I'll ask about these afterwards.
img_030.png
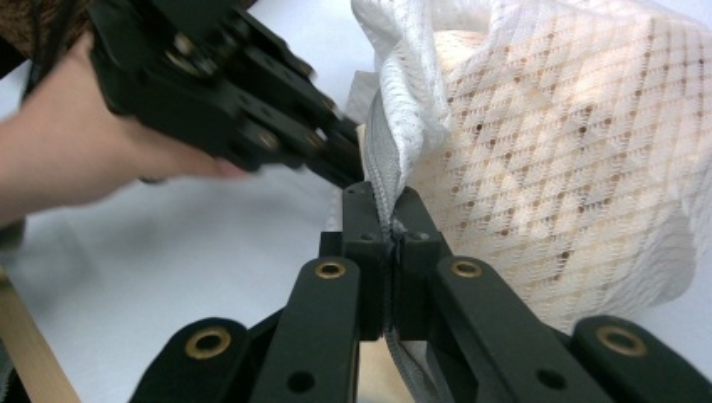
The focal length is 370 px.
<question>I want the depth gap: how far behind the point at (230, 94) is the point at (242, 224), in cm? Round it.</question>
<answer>10</answer>
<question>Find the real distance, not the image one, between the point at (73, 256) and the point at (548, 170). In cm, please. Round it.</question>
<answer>32</answer>
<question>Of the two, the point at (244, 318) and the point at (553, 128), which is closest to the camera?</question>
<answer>point at (553, 128)</answer>
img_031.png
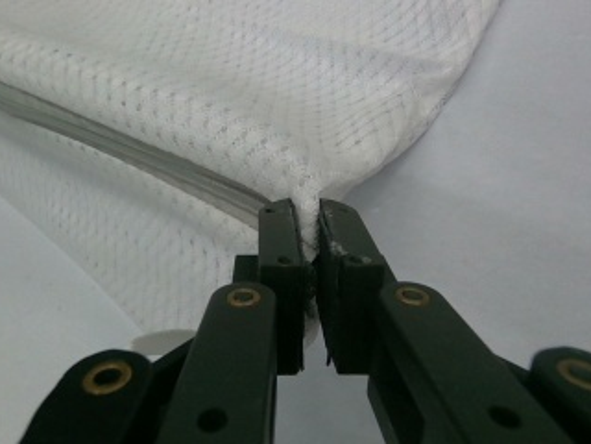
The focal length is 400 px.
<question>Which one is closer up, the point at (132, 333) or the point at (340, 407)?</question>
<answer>point at (340, 407)</answer>
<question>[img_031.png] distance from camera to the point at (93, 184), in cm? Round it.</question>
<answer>18</answer>
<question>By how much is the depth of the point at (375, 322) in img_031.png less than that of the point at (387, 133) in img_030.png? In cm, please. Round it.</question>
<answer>4</answer>
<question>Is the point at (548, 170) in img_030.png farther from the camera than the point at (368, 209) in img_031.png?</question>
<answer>no</answer>
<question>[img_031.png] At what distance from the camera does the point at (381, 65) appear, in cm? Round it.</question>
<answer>17</answer>
